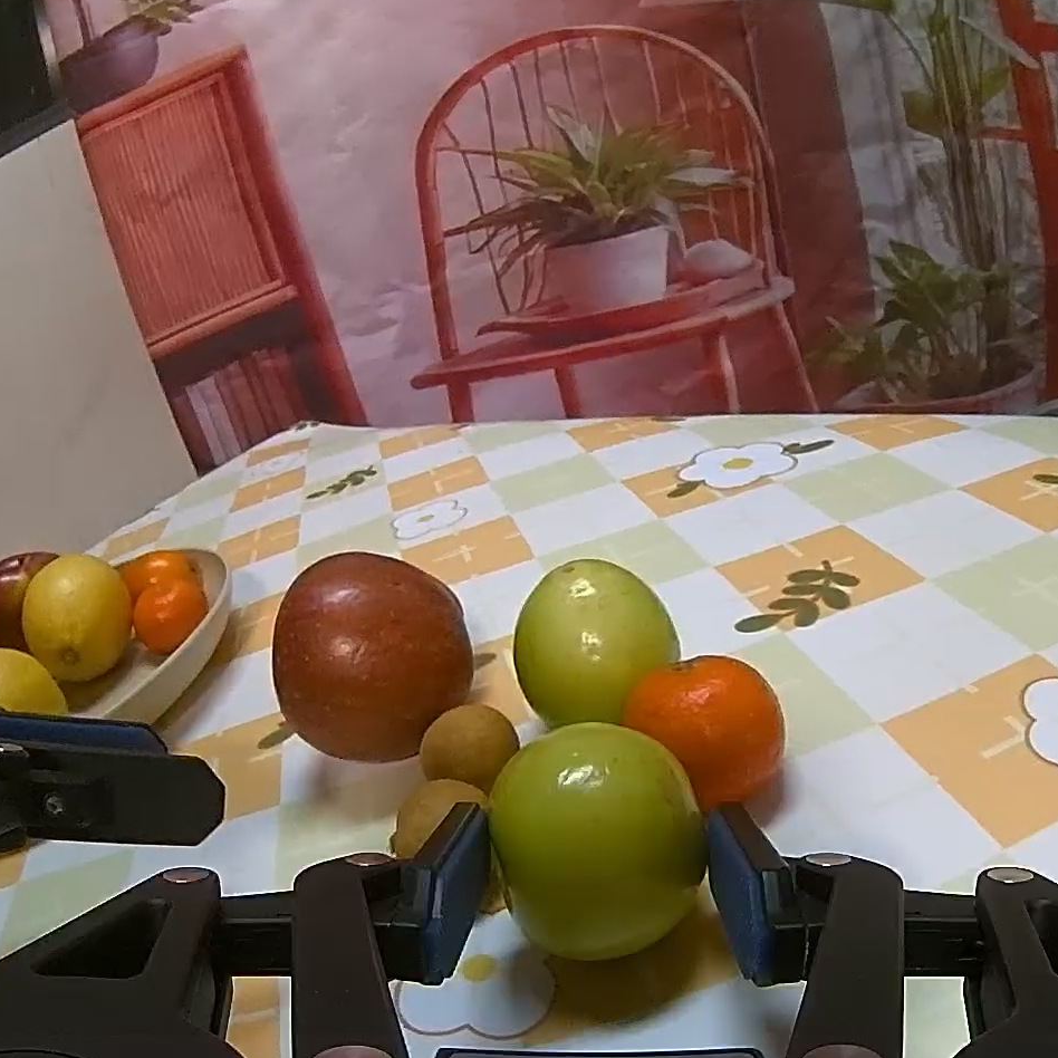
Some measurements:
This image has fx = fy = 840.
In a mirror-image copy of the picture, is the glossy green round fruit at [596, 826] farther left than the dark reddish-brown fruit at [367, 640]?
A) yes
B) no

A

The dark reddish-brown fruit at [367, 640] lands on which side, left or right, if the image is flipped side-to-side?
A) right
B) left

A

Does `assert z(the glossy green round fruit at [596, 826]) >= z(the dark reddish-brown fruit at [367, 640])` pass, with z the distance along the camera's optical axis?
A) yes
B) no

B

Using a heat-style depth colormap where near is light and far is dark, would the dark reddish-brown fruit at [367, 640] or the glossy green round fruit at [596, 826] be the darker patch? Select the glossy green round fruit at [596, 826] or the dark reddish-brown fruit at [367, 640].
A) the glossy green round fruit
B) the dark reddish-brown fruit

B

